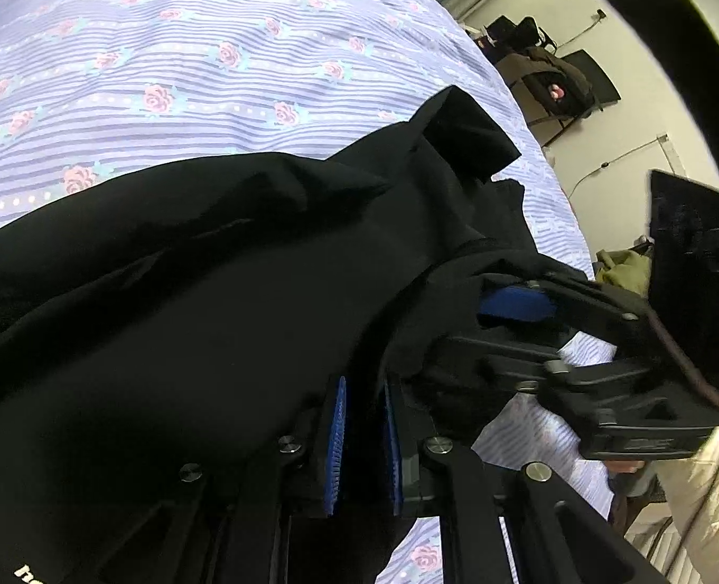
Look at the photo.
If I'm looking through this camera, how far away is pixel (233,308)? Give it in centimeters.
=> 13.3 cm
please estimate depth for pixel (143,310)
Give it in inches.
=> 4.3 in
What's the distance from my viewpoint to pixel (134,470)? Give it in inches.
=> 3.8 in
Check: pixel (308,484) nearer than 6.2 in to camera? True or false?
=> true
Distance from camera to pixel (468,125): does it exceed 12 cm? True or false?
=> true
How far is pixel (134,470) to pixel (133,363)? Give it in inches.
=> 1.9 in
